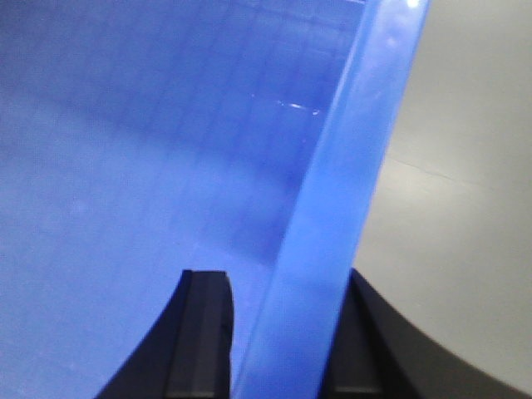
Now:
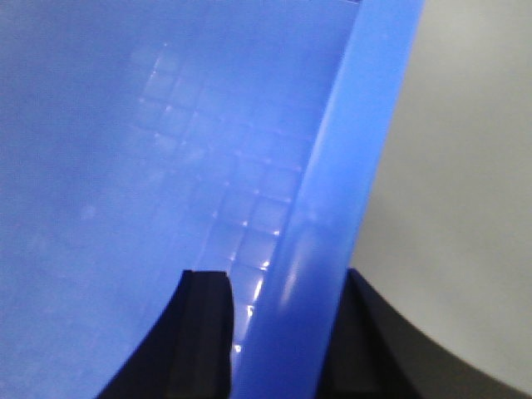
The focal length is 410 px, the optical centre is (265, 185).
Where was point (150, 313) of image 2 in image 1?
[152, 299]
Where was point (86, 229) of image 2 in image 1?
[88, 216]
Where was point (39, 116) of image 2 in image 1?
[41, 103]
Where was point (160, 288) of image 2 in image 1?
[161, 274]
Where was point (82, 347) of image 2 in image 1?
[85, 331]
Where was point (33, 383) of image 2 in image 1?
[36, 366]
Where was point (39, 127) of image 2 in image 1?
[41, 113]
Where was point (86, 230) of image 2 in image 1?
[88, 216]
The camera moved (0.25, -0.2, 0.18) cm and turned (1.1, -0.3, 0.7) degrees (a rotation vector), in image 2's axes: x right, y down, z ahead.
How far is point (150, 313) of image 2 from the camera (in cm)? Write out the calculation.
In image 1: (152, 299)
Lens distortion: small
Corrected for the turn = (152, 299) rotated by (-1.1, 0.3, -0.7) degrees = (155, 309)
Disparity in x = 155 - 150 = 5 px, too small to triangulate
Depth ≈ 23.7 cm
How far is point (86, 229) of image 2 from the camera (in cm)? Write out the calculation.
In image 1: (88, 216)
Lens distortion: small
Corrected for the turn = (88, 216) rotated by (-1.1, 0.3, -0.7) degrees = (91, 226)
Disparity in x = 91 - 86 = 5 px, too small to triangulate
Depth ≈ 25.4 cm
